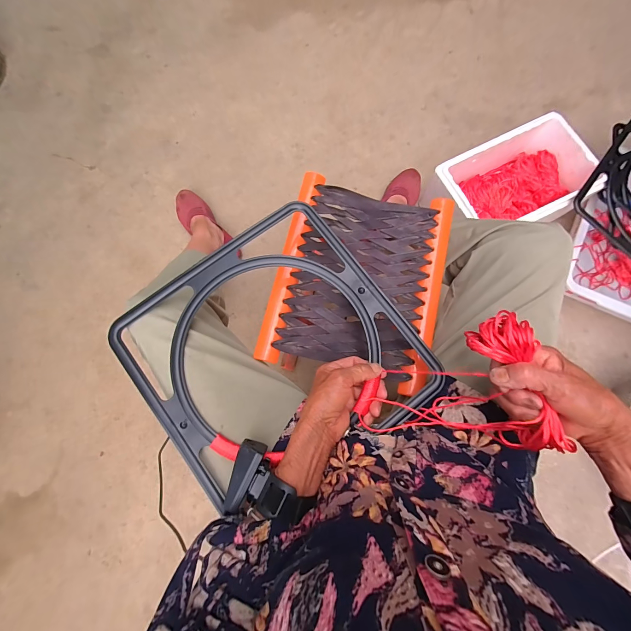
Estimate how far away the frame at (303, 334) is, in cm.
38.0
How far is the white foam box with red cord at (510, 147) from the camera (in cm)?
73.9
